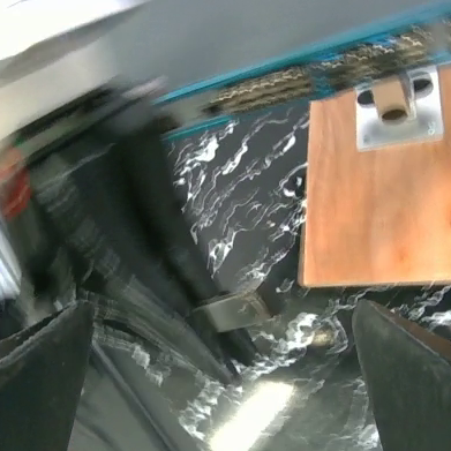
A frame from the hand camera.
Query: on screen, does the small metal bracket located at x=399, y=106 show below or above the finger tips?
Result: above
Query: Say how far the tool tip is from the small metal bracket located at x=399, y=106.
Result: about 42.2cm
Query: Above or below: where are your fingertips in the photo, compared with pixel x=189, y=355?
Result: above
